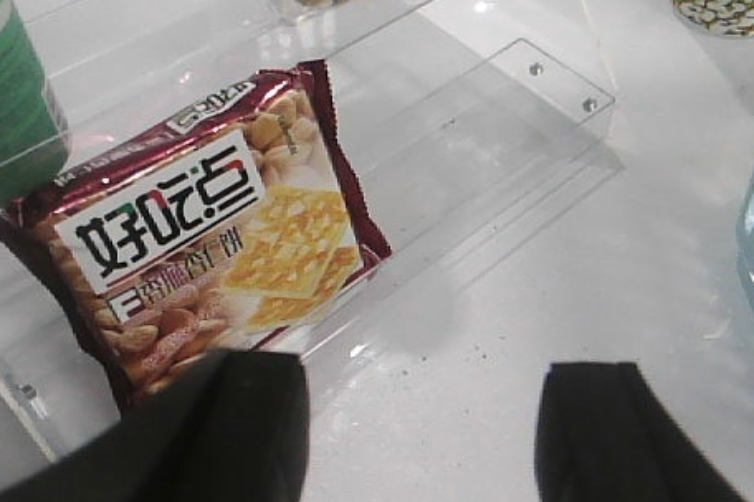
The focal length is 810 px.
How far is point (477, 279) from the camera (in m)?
0.435
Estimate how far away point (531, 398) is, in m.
0.392
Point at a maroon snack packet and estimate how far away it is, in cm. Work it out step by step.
Location: (220, 232)
Edge pixels: (66, 313), (346, 163)
Size in pixels = sqrt((346 - 66)^2 + (313 - 163)^2) = 318 px
True size: about 13.4 cm
Depth = focal length * true size / size in pixels = 810 * 13.4 / 318 = 34.1 cm
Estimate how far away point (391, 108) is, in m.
0.517
